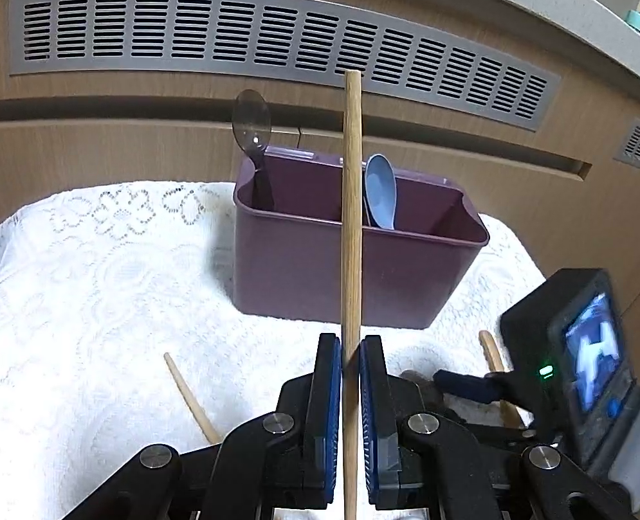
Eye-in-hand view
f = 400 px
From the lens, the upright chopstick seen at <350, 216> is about 130 mm away.
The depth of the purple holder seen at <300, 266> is 279 mm.
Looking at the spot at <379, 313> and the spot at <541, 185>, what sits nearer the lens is the spot at <379, 313>.
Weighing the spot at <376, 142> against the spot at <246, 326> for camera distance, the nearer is the spot at <246, 326>.
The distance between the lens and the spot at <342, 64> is 332 mm.
